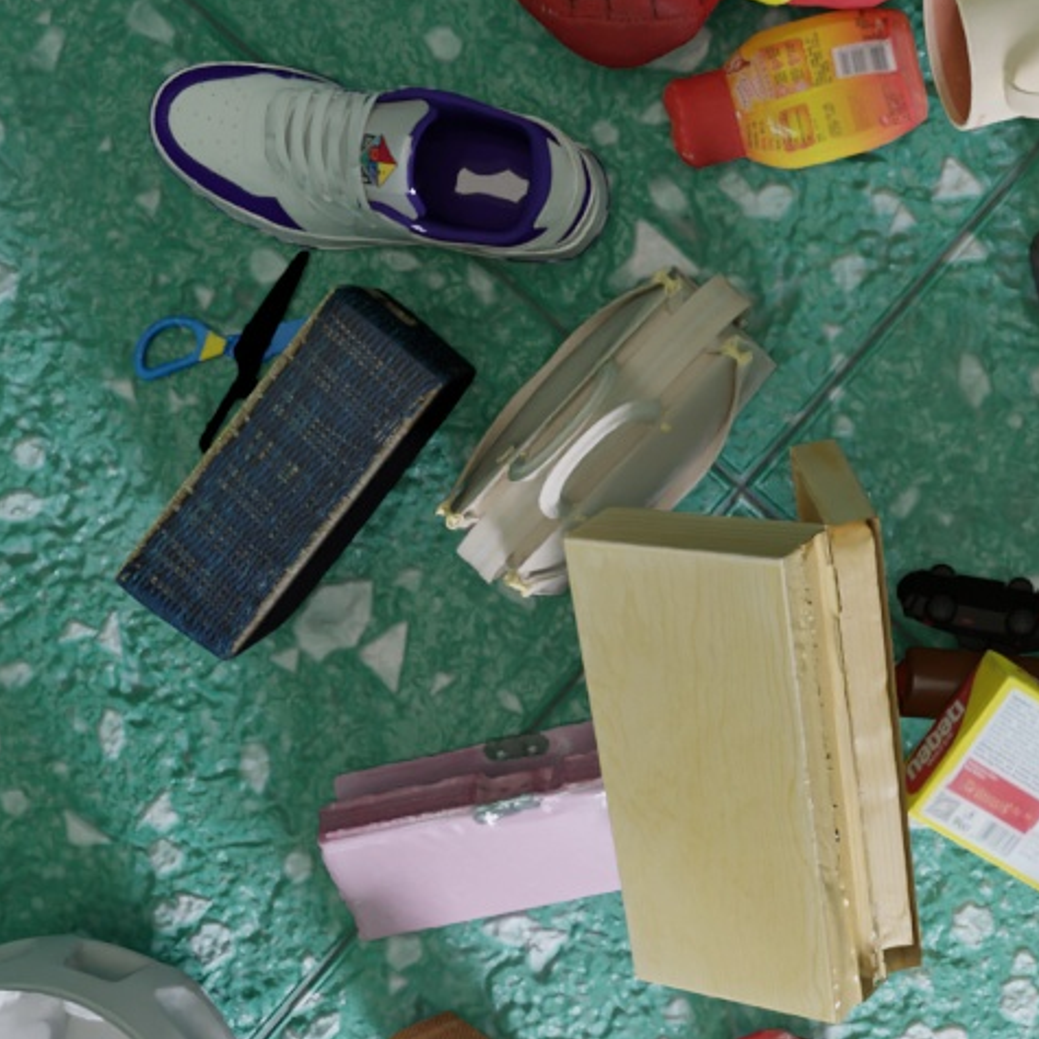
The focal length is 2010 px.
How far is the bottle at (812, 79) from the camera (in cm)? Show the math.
Opposite edges: (670, 126), (920, 64)
Actual size: about 13.5 cm
Size in the image = sqrt((920 - 670)^2 + (126 - 64)^2) = 258 px
Depth = focal length * actual size / size in the image = 2010 * 13.5 / 258 = 105.2 cm
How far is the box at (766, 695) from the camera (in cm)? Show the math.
Opposite edges: (795, 451), (869, 990)
Actual size: about 27.0 cm
Size in the image = sqrt((869 - 795)^2 + (990 - 451)^2) = 544 px
Depth = focal length * actual size / size in the image = 2010 * 27.0 / 544 = 99.8 cm
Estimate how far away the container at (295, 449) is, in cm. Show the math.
Opposite edges: (416, 314), (174, 629)
Actual size: about 20.5 cm
Size in the image = sqrt((416 - 174)^2 + (629 - 314)^2) = 397 px
Depth = focal length * actual size / size in the image = 2010 * 20.5 / 397 = 103.8 cm
